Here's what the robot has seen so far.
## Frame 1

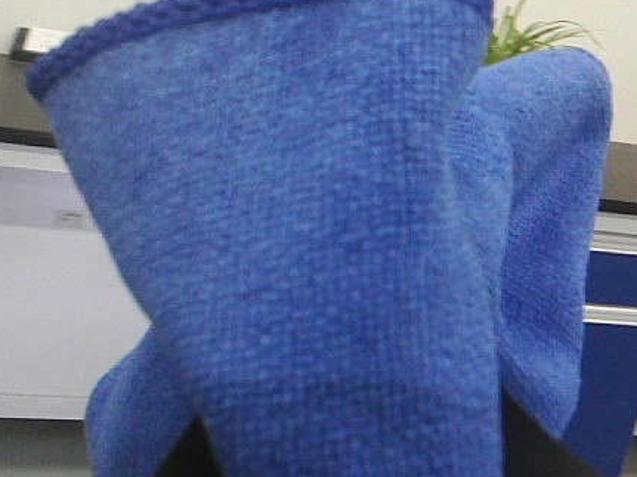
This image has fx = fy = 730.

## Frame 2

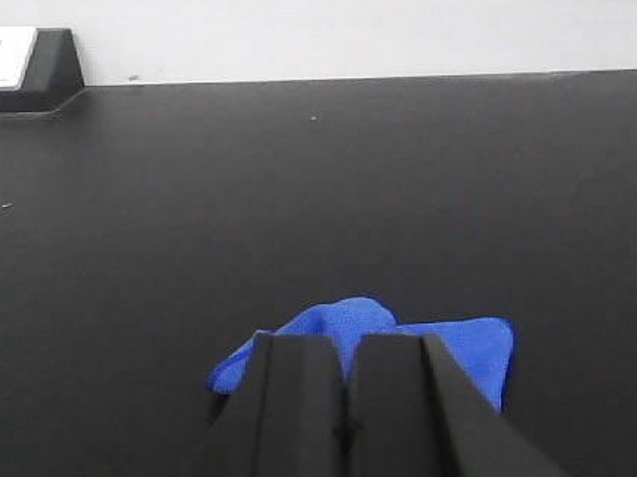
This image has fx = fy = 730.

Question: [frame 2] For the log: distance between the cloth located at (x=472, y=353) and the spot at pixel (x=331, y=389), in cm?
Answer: Approximately 28.0 cm.

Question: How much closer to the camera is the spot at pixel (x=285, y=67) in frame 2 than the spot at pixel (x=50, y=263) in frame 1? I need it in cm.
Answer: 74.7 cm.

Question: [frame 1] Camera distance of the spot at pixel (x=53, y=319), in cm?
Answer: Approximately 161.0 cm.

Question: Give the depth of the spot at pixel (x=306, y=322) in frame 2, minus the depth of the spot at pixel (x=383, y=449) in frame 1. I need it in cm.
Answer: 28.8 cm.

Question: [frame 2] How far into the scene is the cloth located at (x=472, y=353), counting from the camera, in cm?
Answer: Approximately 36.9 cm.

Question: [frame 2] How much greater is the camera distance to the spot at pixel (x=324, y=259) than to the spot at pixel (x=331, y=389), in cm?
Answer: Approximately 37.4 cm.

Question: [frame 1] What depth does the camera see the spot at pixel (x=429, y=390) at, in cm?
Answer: Approximately 8.3 cm.

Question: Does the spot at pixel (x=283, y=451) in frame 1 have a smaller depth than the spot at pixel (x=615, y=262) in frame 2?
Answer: Yes.

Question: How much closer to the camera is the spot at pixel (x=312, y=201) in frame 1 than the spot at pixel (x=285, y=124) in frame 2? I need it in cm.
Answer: 61.2 cm.

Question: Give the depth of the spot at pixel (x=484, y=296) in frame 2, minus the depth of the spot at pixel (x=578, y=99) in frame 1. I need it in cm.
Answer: 28.1 cm.

